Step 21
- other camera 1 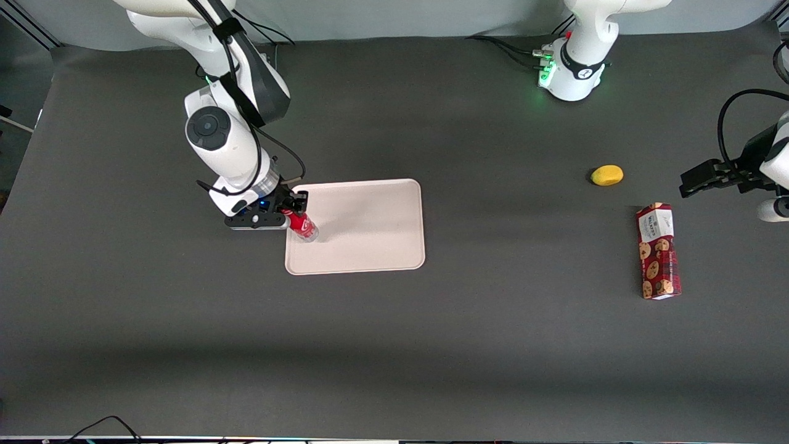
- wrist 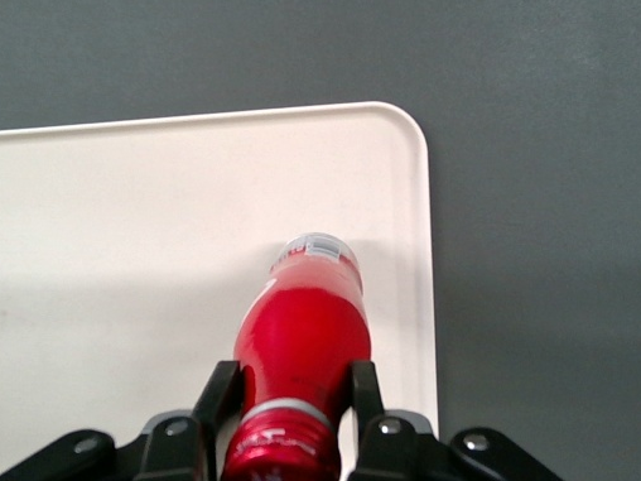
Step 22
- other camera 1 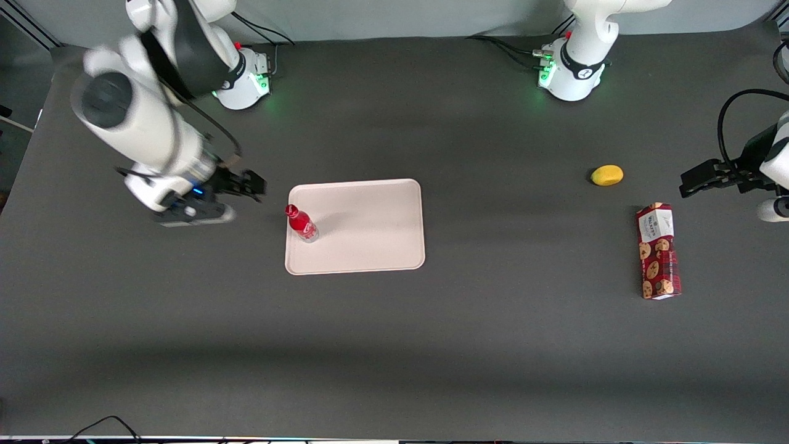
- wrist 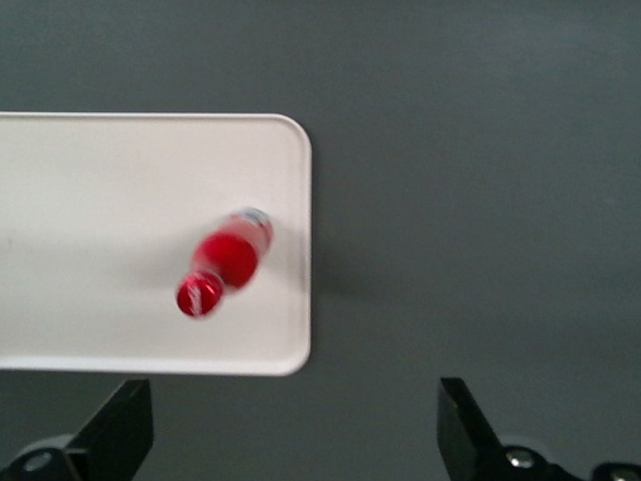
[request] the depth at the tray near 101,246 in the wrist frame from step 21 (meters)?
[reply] Measured from the camera, the tray near 101,246 in the wrist frame from step 21 is 0.341 m away.
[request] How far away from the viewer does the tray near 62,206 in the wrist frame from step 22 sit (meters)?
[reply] The tray near 62,206 in the wrist frame from step 22 is at a depth of 0.490 m.
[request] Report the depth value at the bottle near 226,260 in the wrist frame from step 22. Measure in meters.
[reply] The bottle near 226,260 in the wrist frame from step 22 has a depth from the camera of 0.360 m.
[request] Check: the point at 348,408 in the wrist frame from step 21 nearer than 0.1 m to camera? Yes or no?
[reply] No
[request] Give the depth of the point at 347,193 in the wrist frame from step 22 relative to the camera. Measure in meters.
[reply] The point at 347,193 in the wrist frame from step 22 sits 0.485 m from the camera.
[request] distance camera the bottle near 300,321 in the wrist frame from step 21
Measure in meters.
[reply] The distance from the camera to the bottle near 300,321 in the wrist frame from step 21 comes out to 0.165 m.
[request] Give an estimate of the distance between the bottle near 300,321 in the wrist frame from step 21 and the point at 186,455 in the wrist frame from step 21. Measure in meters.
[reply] distance from the bottle near 300,321 in the wrist frame from step 21 to the point at 186,455 in the wrist frame from step 21 is roughly 0.068 m
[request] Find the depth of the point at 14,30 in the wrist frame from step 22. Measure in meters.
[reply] The camera is separated from the point at 14,30 in the wrist frame from step 22 by 0.451 m.
